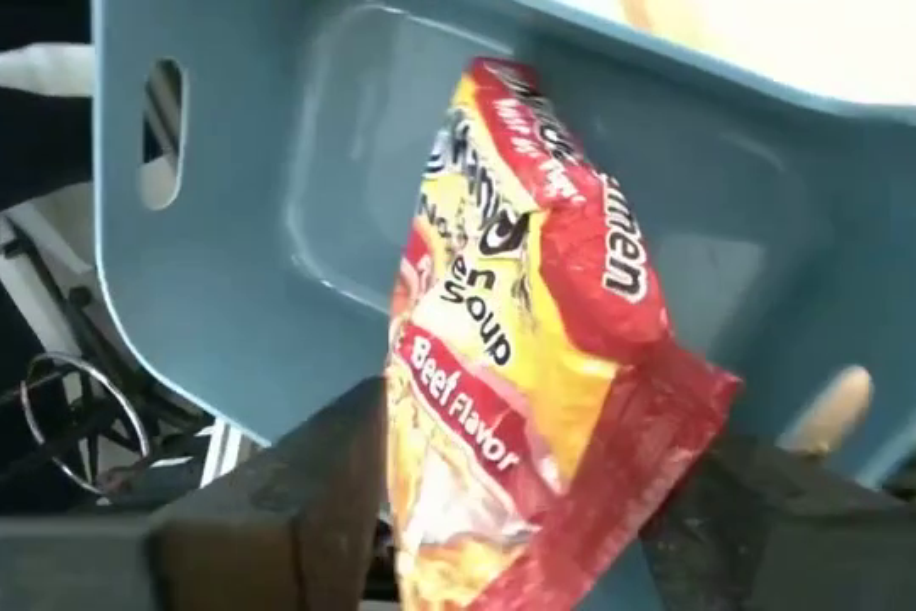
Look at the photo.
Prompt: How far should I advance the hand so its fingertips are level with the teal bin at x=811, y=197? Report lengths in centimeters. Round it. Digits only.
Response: 6

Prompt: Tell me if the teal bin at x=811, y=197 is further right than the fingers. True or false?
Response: true

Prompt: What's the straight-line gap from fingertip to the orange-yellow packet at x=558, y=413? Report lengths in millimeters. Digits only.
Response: 32

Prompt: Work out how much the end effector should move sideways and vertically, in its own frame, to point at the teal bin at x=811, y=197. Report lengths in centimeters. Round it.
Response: 9 to the right and 3 up

